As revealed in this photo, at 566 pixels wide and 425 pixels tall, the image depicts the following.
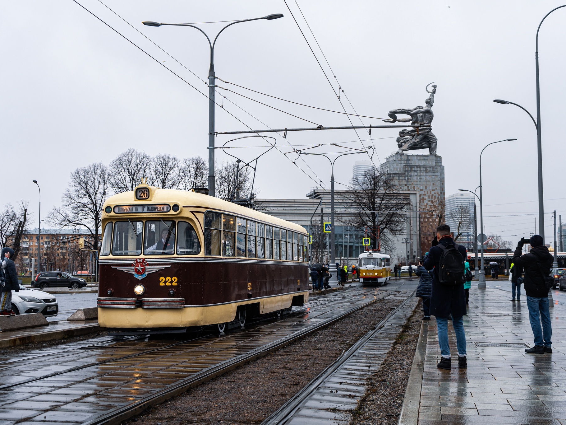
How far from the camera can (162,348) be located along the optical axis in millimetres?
11060

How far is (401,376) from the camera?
329 inches

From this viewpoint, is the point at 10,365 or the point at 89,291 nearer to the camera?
the point at 10,365

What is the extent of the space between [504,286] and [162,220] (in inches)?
1449

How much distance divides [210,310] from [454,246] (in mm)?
5875

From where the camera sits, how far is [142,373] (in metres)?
8.30

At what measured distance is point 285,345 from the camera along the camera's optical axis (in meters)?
11.7

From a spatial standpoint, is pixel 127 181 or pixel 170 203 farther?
pixel 127 181

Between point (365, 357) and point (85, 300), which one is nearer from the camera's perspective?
point (365, 357)

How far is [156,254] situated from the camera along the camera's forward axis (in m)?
11.9

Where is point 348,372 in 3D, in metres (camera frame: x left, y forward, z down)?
(-0.94, 8.81, 2.31)

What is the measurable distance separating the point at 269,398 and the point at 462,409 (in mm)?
2281

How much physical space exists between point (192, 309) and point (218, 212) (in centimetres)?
217

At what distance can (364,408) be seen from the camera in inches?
256

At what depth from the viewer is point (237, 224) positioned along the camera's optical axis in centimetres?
1393

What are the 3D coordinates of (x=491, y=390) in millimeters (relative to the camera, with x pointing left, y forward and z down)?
(-2237, 6517, 1909)

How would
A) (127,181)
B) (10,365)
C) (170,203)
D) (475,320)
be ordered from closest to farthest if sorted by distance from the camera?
1. (10,365)
2. (170,203)
3. (475,320)
4. (127,181)

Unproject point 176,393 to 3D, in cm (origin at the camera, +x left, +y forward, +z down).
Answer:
(121, 700, 206)

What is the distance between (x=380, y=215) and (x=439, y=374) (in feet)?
195

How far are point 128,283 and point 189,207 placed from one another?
185 cm

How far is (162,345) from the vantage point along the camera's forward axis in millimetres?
11492

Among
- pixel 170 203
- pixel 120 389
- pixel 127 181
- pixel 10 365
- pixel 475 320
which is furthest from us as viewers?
pixel 127 181

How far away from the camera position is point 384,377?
833 cm
